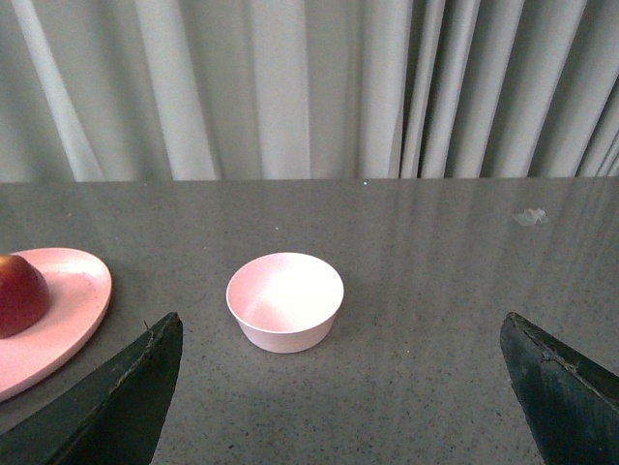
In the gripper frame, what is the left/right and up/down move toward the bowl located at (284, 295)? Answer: Shift 1.5 inches left and 8.7 inches down.
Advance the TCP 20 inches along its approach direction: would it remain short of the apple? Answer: no
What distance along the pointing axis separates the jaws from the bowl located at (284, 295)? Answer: Roughly 11.3 inches.
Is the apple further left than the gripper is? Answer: yes
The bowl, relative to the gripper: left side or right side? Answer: I'm going with left.
